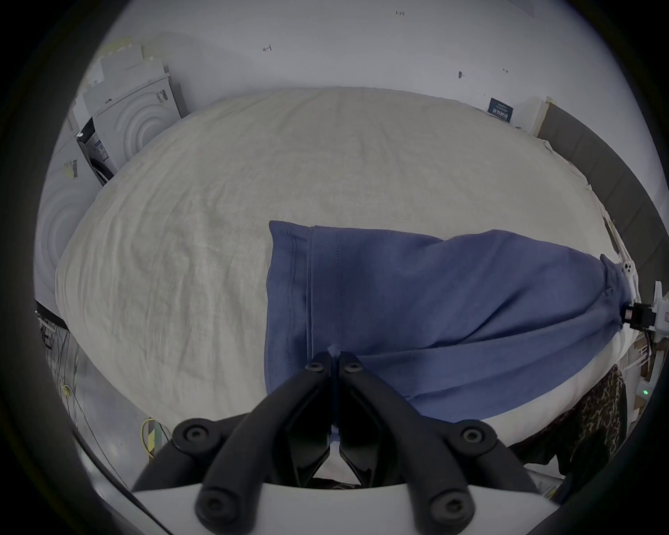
Give me the difference in range between the point at [290, 273] and the point at [345, 362], the first being farther. Reply in plain English. About 50 millimeters further away.
Less than 200 millimeters from the camera: is that where the point at [413, 263] is? Write 1 for yes and 0 for no. 1
Is the point at [321, 147] nearer than 400 millimeters to the camera or not? Write 1 for yes and 0 for no. 1
camera to the point at [381, 321] distance pls
Reply in plain English. The camera is 129 millimeters from the point at [381, 321].
Checking: how far is the point at [184, 377] from my camera right now? Reply in plain English. The depth is 106 millimeters.
Are the camera and the point at [297, 364] more than 300 millimeters apart? Write 1 for yes and 0 for no. 0
